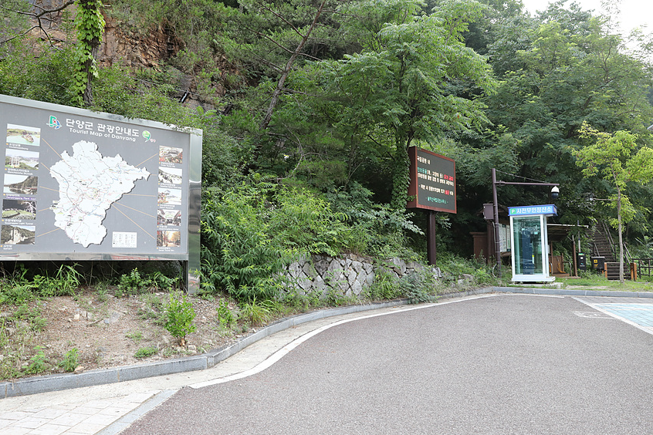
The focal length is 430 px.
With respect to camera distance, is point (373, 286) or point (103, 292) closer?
point (103, 292)

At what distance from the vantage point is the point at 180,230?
775 centimetres

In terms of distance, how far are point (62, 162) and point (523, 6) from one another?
39.0 m

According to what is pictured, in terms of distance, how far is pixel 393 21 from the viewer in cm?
1408

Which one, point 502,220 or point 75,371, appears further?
point 502,220

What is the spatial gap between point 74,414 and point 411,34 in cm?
1292

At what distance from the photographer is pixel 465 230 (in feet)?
82.9

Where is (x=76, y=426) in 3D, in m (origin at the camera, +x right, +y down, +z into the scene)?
(-2.08, 1.74, 3.62)

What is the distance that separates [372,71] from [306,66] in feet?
7.86

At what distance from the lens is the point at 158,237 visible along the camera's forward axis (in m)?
7.53

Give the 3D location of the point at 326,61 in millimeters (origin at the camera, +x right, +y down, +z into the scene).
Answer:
(-12, -5172, 14332)

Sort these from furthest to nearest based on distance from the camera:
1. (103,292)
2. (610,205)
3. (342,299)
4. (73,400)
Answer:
1. (610,205)
2. (342,299)
3. (103,292)
4. (73,400)

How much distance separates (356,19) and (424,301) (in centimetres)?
938

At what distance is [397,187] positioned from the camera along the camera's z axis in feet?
50.7

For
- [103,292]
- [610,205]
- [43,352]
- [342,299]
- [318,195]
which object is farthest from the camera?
[610,205]

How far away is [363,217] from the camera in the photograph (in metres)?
13.8

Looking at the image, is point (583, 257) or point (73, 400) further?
point (583, 257)

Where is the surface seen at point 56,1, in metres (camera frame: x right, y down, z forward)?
(-9.49, -7.62, 15.23)

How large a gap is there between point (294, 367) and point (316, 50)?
46.9 feet

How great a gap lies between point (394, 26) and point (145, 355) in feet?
37.3

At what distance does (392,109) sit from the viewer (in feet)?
43.8

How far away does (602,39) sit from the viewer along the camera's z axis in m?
22.9

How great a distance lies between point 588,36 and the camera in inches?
942
